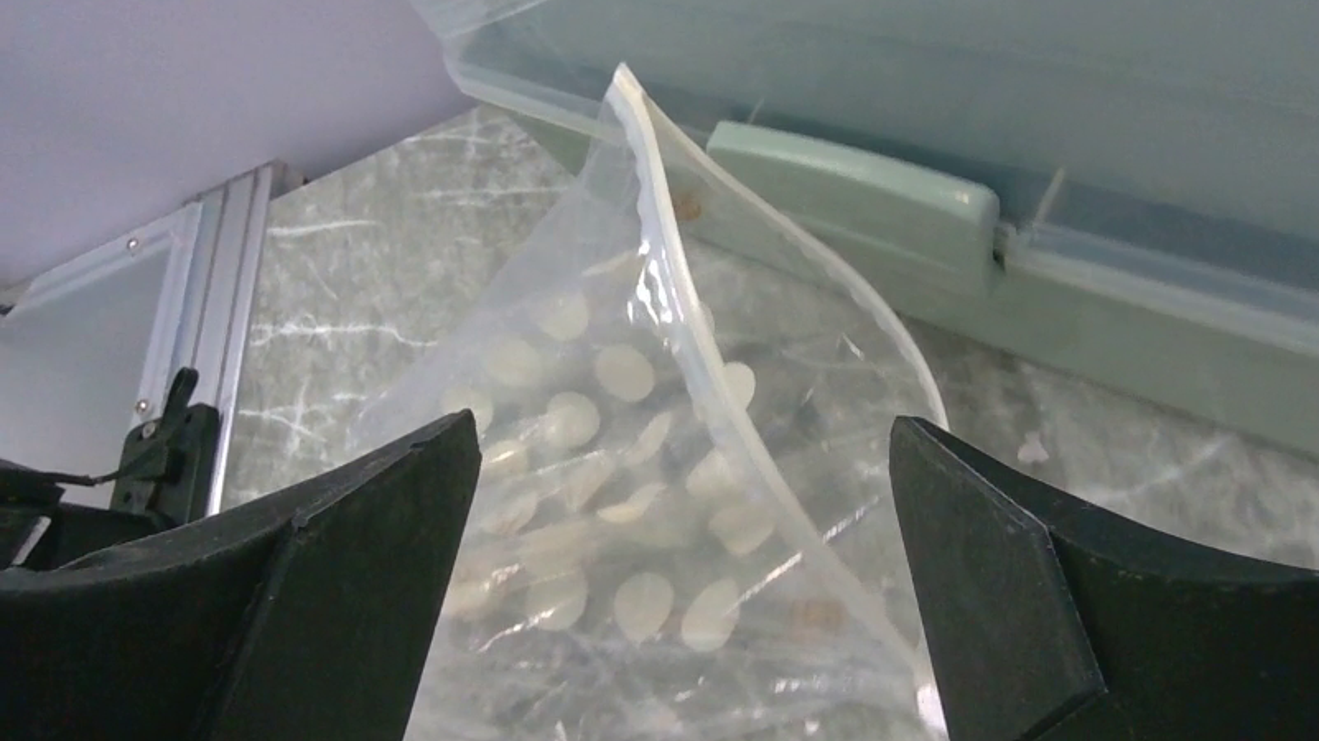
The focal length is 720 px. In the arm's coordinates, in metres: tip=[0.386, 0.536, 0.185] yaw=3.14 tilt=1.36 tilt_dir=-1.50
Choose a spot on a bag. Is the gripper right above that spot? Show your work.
Bag: pixel (680, 606)
Where the gripper would land: (756, 498)
Error right in the image ≈ -0.067 m
Error up in the image ≈ -0.012 m
Image right, in the arm's axes = (cos(yaw), sin(yaw)) = (cos(3.14), sin(3.14)) = (-1.000, 0.002)
Image up, in the arm's axes = (-sin(yaw), cos(yaw)) = (-0.002, -1.000)
Move = error right · image right + error up · image up = -0.067 · (-1.000, 0.002) + (-0.012) · (-0.002, -1.000) = (0.067, 0.012) m
Goal = tip + move = (0.386, 0.536) + (0.067, 0.012) = (0.453, 0.548) m
Distance to move = √(0.067² + 0.012²) = 0.068 m
Lined up (within 0.02 m)? 0.068 ≥ 0.02, so no
